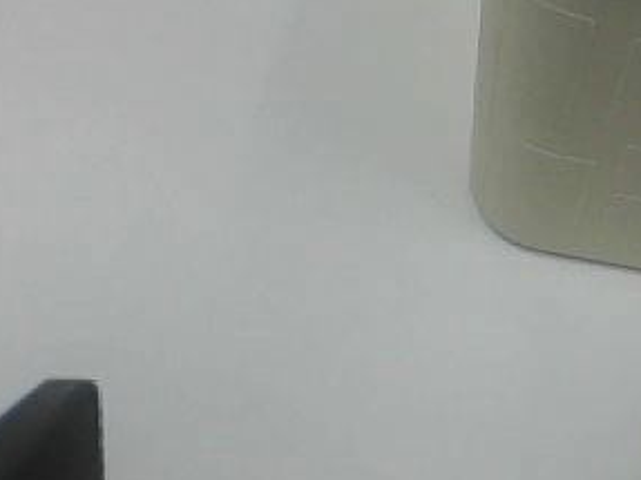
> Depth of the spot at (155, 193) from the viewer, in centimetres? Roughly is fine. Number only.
43
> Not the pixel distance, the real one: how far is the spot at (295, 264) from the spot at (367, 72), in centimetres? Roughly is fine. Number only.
10
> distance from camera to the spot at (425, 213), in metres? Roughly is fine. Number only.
0.42
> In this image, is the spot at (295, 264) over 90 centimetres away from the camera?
No.
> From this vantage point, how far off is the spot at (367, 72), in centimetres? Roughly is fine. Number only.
46
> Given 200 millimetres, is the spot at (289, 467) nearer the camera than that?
No.
